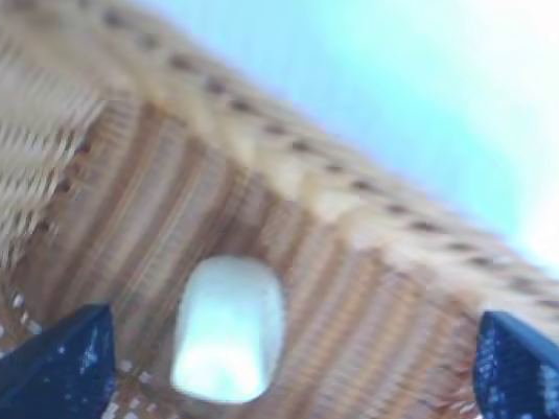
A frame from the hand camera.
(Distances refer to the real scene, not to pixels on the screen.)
Operator: What distance is there between the spot at pixel (169, 359) and the spot at pixel (252, 225)? Round it. Reply in plain English.
Robot: Around 8 centimeters, point to point.
Operator: Find out if the spot at pixel (252, 225) is farther than 60 centimeters from the camera
Robot: no
Operator: What distance separates the spot at pixel (536, 365) from the camera? Round it. Reply in plain English.
Robot: It's roughly 10 centimeters from the lens.
